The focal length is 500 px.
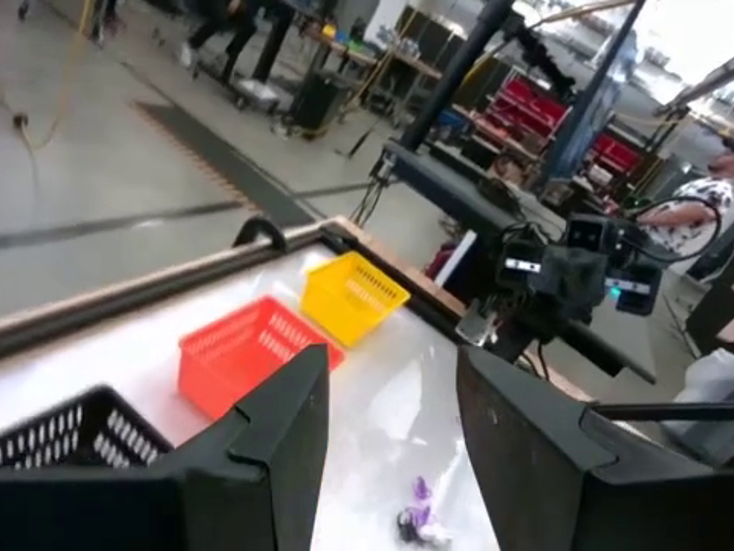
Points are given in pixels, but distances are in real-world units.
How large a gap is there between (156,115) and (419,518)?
3.394m

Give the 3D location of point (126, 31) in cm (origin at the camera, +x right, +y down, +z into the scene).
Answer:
(-221.0, -223.4, 444.7)

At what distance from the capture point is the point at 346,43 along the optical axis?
4904 mm

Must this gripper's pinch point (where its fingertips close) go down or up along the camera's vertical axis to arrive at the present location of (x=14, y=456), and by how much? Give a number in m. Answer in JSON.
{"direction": "down", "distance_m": 0.094}

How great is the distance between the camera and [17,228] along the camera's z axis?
175.8cm

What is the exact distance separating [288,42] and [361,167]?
63.82 inches

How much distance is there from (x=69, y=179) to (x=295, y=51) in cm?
358.5

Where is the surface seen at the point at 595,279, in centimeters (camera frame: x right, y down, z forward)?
(26.8, 0.5, 59.0)

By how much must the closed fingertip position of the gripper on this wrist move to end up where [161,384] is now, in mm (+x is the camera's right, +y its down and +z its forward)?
(-196, 80, 338)

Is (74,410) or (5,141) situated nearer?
(74,410)

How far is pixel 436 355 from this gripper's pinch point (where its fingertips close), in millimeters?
663

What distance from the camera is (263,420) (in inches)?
2.74

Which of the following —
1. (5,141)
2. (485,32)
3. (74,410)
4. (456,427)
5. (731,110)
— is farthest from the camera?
(731,110)

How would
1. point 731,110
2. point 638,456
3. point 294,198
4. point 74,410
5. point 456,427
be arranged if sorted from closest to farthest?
point 638,456
point 74,410
point 456,427
point 294,198
point 731,110

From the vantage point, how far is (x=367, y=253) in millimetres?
925

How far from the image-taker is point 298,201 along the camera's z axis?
330.7cm

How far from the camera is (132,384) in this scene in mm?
432

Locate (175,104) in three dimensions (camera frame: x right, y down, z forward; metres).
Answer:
(-1.410, -1.249, 3.581)

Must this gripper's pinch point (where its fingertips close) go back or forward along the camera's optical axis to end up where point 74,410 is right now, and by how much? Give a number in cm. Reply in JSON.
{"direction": "forward", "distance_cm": 22.1}

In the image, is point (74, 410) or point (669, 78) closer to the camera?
point (74, 410)

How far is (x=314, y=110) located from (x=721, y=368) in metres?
3.619

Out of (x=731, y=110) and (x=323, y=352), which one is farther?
(x=731, y=110)

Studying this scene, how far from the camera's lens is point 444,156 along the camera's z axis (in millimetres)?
1308

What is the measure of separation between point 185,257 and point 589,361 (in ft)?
5.532

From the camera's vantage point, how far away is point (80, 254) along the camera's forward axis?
181.7 cm

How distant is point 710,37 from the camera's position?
419.6 cm

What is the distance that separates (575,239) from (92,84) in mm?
3430
